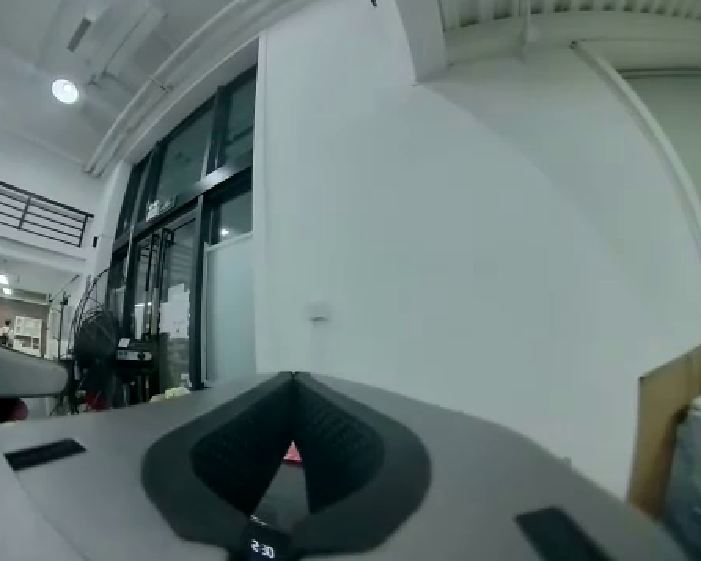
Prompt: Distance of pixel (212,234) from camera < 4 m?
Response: Yes

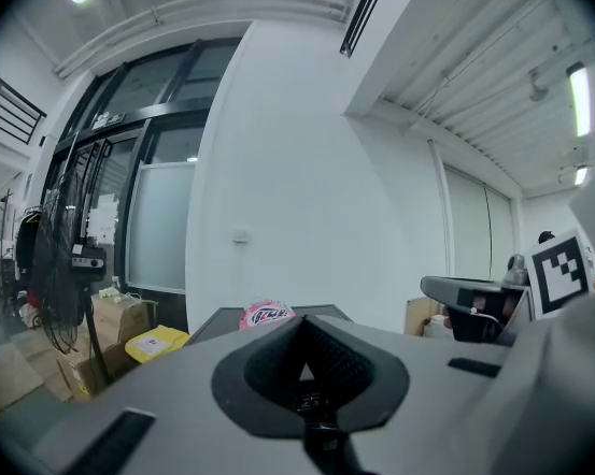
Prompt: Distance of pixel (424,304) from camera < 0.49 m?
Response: No

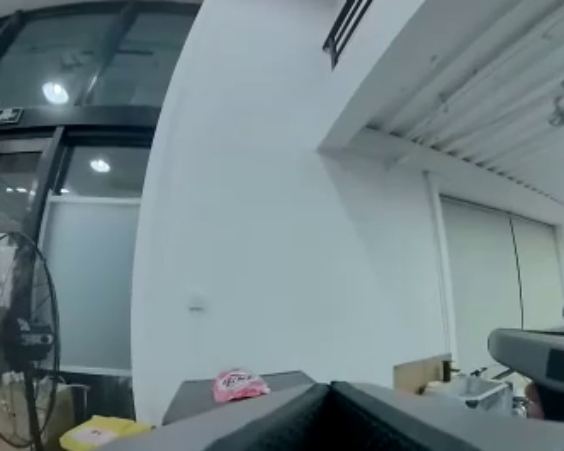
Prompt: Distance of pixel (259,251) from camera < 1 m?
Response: No

